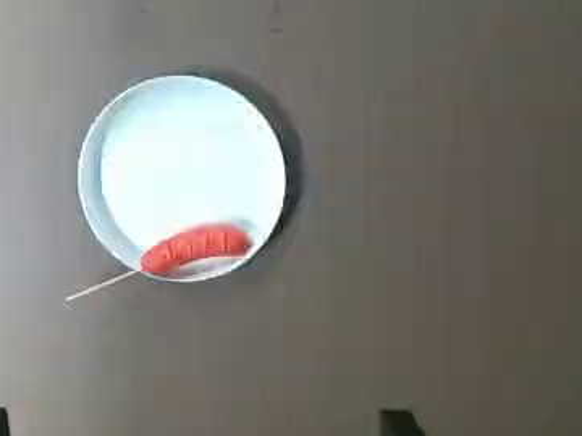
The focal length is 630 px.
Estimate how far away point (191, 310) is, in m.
0.593
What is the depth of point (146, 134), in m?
0.566
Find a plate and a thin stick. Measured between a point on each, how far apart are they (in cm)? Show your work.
Plate: at (178, 154), depth ≈ 56.8 cm
Thin stick: at (128, 273), depth ≈ 59.0 cm
Offset across the image ≈ 12.2 cm
Depth offset = 59.0 - 56.8 = 2.2 cm
Distance = √(offset across the image² + depth offset²) = √(12.2² + 2.2²) = 12.4 cm
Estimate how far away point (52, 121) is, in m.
0.572
